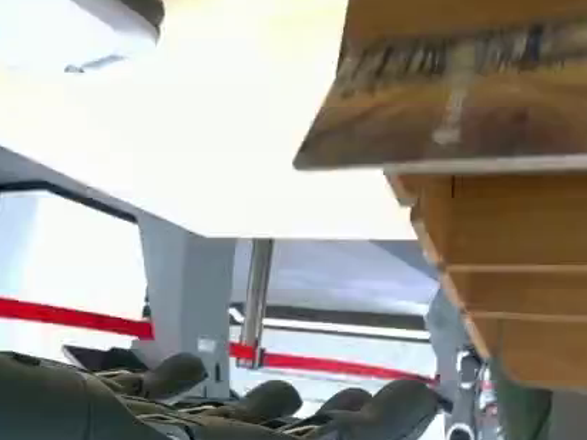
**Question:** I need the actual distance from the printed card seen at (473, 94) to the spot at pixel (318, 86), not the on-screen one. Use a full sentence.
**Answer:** The 3D distance between the printed card seen at (473, 94) and the spot at pixel (318, 86) comes to 23.8 cm.

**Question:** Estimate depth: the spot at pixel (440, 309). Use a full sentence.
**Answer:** The camera is separated from the spot at pixel (440, 309) by 333.1 cm.

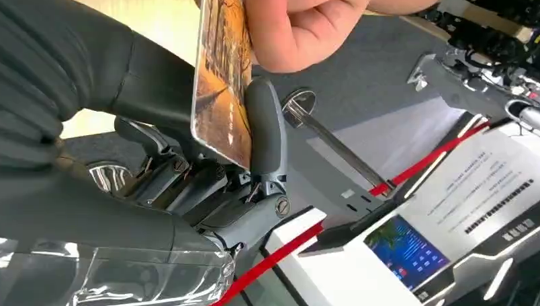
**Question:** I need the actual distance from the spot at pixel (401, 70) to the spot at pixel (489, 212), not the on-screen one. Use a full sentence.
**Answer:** The 3D distance between the spot at pixel (401, 70) and the spot at pixel (489, 212) comes to 420.0 cm.

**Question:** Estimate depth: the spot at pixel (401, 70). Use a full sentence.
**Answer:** The camera is separated from the spot at pixel (401, 70) by 278.6 cm.

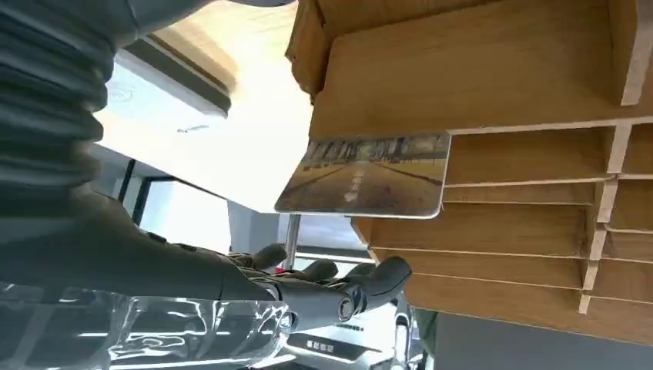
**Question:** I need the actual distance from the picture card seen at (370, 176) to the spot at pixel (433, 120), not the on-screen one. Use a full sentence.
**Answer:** The 3D distance between the picture card seen at (370, 176) and the spot at pixel (433, 120) comes to 3.0 cm.

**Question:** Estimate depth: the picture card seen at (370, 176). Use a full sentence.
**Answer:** The camera is separated from the picture card seen at (370, 176) by 11.2 cm.

